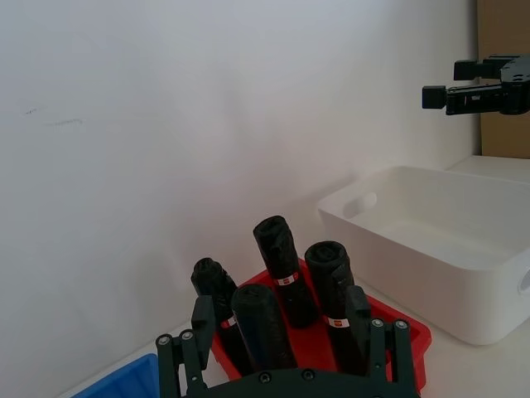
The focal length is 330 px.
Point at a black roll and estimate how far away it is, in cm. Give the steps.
Pixel: (273, 235)
Edges: (272, 278), (299, 267)
Apparent size = √((299 − 272)² + (278 − 267)²) = 29 px
Physical size ≈ 3.7 cm
Distance = focal length × physical size / apparent size = 330 × 3.7 / 29 = 42.1 cm
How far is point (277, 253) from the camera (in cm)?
39.4
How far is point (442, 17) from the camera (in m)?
0.695
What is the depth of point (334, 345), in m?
0.342
